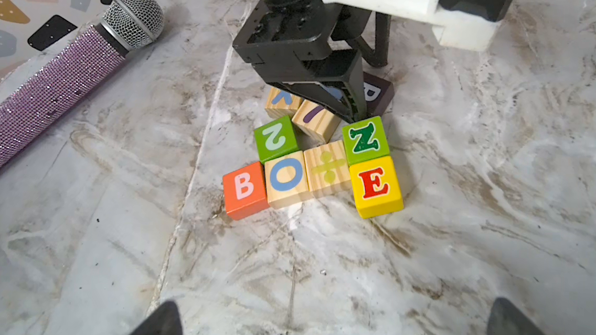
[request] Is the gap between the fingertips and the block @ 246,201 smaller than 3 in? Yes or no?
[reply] no
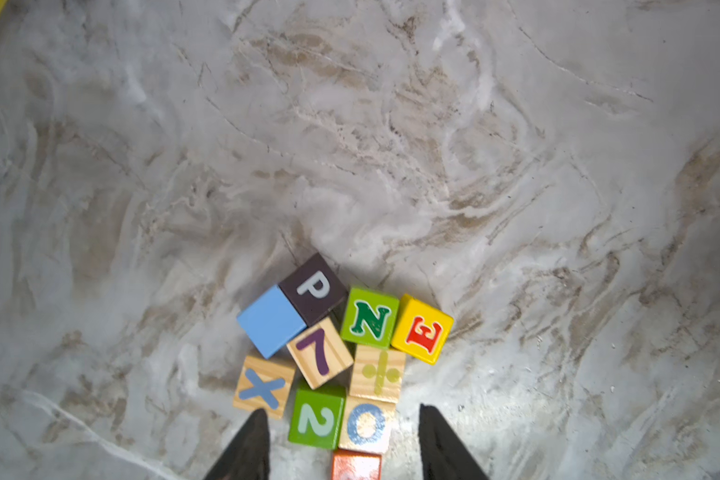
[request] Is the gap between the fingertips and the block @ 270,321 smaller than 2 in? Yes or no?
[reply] no
